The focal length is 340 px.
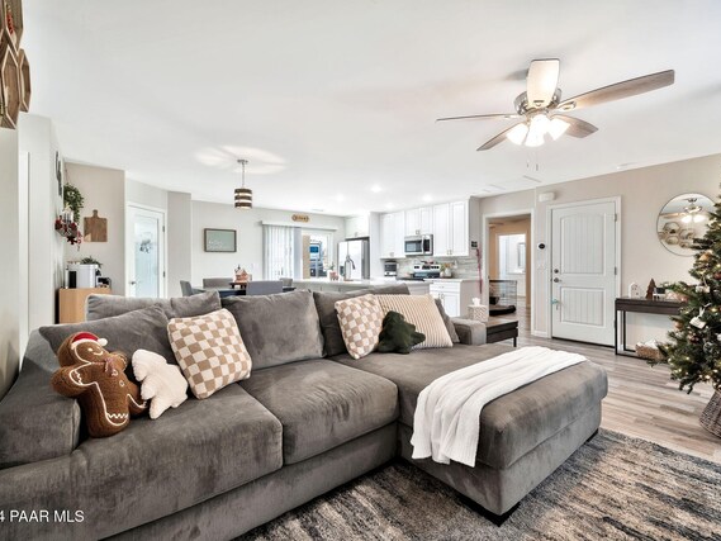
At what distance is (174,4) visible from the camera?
1626 mm

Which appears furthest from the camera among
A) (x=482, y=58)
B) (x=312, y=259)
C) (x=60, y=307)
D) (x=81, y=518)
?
(x=312, y=259)

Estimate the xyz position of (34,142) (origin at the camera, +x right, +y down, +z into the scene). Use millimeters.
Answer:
(-2740, -1078, 2926)

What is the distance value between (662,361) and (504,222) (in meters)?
6.17

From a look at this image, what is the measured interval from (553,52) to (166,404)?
2694 mm

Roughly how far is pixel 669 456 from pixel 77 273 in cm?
526

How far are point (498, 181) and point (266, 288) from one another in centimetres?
364

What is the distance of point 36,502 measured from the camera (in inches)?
38.8

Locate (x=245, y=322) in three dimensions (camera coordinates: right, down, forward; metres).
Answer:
(-0.71, 0.32, 2.14)

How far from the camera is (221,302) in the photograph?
2234 millimetres

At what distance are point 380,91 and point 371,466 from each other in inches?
92.9

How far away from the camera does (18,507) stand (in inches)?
38.0

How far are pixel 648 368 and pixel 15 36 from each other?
208 inches

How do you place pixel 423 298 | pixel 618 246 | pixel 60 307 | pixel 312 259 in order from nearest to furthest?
pixel 423 298
pixel 60 307
pixel 618 246
pixel 312 259

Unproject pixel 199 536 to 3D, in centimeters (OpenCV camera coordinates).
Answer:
(-59, 98, 127)

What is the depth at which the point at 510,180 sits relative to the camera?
4.99 metres

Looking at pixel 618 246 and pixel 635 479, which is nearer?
pixel 635 479

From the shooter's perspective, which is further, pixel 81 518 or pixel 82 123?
pixel 82 123

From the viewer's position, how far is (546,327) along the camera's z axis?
17.3 ft

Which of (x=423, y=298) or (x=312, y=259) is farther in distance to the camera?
(x=312, y=259)

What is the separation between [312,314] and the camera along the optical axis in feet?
7.99

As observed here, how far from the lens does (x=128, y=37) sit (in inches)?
73.5

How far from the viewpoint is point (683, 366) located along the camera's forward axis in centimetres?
246
